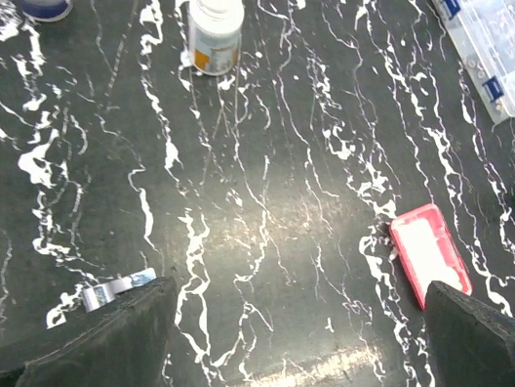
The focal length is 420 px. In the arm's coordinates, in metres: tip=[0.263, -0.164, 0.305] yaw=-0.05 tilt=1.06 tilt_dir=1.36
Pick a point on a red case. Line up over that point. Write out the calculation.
Red case: at (420, 238)
Where the gripper would land: (223, 300)
Gap right in the image ≈ 0.225 m
Gap up in the image ≈ 0.072 m
Image right, in the arm's axes = (cos(yaw), sin(yaw)) = (cos(-0.05), sin(-0.05)) = (0.999, -0.050)
Image up, in the arm's axes = (-sin(yaw), cos(yaw)) = (0.050, 0.999)
Move = gap right × image right + gap up × image up = 0.225 × (0.999, -0.050) + 0.072 × (0.050, 0.999) = (0.228, 0.061) m
New position = tip + move = (0.263, -0.164) + (0.228, 0.061) = (0.491, -0.103) m
Length of the move = √(0.228² + 0.061²) = 0.236 m
Lined up to begin with (within 0.02 m)? 0.236 ≥ 0.02, so no
